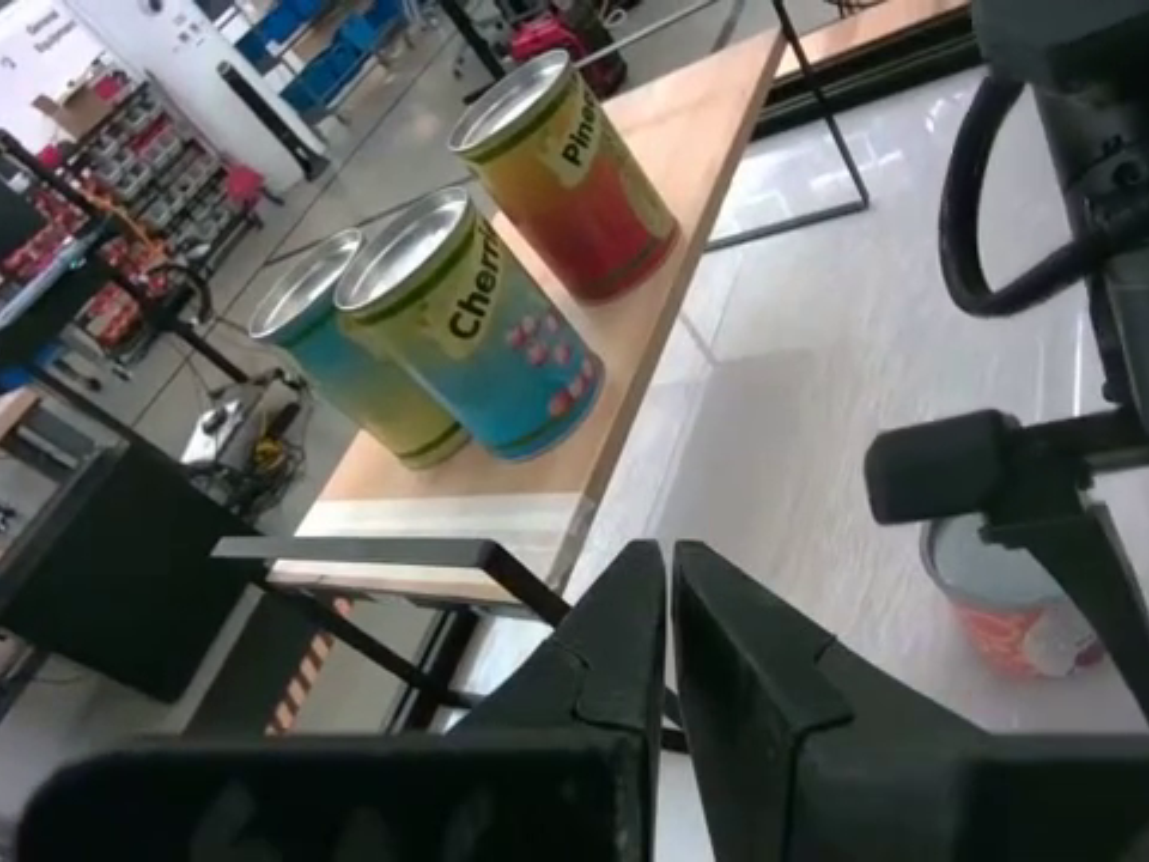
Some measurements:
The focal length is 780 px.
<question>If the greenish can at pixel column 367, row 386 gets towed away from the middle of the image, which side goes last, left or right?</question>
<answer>Right.</answer>
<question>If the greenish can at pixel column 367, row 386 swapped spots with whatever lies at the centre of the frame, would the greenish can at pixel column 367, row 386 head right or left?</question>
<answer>Right.</answer>
